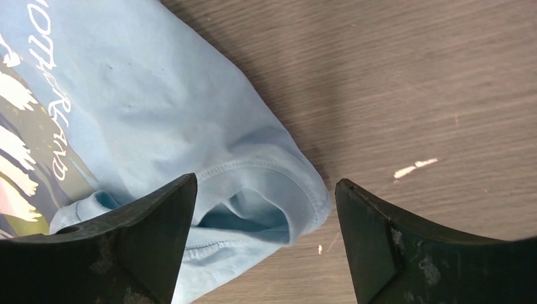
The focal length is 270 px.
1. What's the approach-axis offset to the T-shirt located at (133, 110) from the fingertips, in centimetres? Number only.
4.5
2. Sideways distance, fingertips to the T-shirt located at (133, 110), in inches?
left by 3.2
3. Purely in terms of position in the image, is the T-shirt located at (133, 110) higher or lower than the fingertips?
higher
